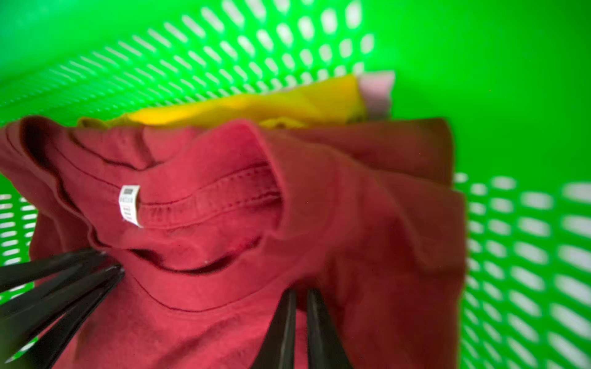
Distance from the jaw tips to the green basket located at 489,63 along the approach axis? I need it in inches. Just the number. 0.3
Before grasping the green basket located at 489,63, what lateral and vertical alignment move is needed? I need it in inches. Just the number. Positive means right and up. [2.2, 3.6]
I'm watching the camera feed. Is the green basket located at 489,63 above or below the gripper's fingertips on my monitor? above
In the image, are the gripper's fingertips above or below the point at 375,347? above
